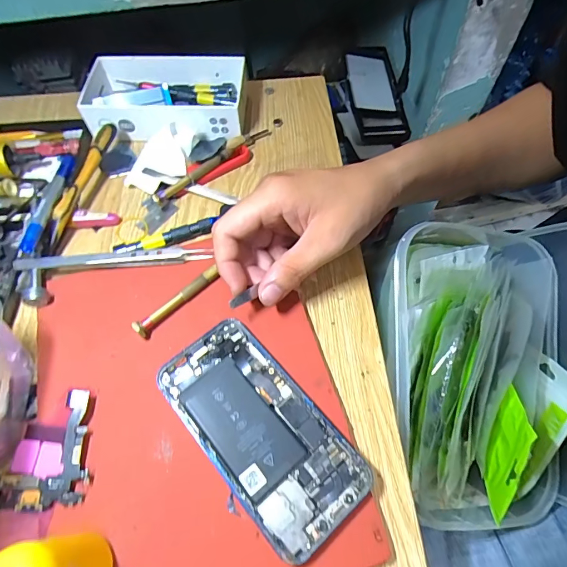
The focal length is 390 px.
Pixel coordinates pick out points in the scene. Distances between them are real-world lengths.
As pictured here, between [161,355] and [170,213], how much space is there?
14.1cm

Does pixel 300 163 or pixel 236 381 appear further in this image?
pixel 300 163

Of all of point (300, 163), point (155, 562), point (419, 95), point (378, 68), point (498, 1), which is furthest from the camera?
point (378, 68)

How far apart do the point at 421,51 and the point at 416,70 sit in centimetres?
3.9

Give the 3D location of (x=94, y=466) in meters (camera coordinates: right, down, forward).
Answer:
(-0.120, 0.115, 0.247)

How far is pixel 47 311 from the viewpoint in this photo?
303 millimetres

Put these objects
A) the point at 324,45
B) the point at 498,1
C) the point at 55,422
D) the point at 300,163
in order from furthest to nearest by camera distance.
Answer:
the point at 324,45
the point at 498,1
the point at 300,163
the point at 55,422

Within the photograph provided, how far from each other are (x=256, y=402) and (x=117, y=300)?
13.8 cm

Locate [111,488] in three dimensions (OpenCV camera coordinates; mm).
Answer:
(-106, 127, 241)

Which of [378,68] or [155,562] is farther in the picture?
[378,68]

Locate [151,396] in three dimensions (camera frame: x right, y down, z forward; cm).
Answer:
(-9.1, 7.8, 27.1)

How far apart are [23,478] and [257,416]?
0.486ft

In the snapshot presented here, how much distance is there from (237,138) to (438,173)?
7.67 inches

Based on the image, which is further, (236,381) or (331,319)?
(331,319)

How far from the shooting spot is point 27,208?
35.0 cm

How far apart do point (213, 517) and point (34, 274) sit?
223mm

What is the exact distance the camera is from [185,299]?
0.980 ft

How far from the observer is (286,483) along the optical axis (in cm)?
23.4

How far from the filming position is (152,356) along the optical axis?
0.28 m

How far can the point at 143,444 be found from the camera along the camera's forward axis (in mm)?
255

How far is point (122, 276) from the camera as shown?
314 millimetres

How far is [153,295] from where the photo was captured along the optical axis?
0.31 meters

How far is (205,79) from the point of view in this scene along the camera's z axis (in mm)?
427
